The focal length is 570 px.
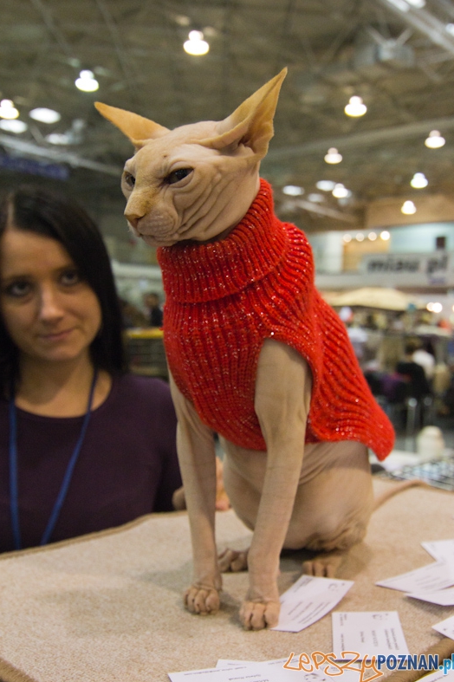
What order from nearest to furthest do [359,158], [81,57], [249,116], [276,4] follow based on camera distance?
[249,116], [276,4], [81,57], [359,158]

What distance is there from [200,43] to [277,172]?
1.95 meters

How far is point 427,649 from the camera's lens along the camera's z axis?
73 centimetres

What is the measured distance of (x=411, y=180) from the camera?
17.2ft

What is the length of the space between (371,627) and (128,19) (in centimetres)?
448

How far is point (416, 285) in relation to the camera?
6153 millimetres

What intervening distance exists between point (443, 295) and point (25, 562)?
5.84 meters

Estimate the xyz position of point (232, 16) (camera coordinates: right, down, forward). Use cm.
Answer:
(4, -230, 402)

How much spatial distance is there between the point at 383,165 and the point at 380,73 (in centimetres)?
154

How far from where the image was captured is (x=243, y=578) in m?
0.99

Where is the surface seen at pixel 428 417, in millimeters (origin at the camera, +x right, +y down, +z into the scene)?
(1728, 654, 4882)

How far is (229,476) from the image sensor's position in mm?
972

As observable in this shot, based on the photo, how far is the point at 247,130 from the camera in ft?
2.43

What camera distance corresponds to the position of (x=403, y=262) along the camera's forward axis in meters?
6.08

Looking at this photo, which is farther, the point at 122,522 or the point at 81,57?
the point at 81,57

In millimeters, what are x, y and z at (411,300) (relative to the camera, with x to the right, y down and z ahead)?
(1966, -433, 6043)

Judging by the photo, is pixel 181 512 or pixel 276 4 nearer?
pixel 181 512

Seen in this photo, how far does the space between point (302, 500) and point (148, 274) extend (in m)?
1.02

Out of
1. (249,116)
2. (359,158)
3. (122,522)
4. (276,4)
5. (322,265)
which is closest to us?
(249,116)

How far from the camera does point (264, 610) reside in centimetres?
81

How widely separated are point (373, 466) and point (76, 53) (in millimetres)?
4280

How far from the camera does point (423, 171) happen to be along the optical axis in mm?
5146

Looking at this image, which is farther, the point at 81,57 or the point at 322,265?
the point at 81,57
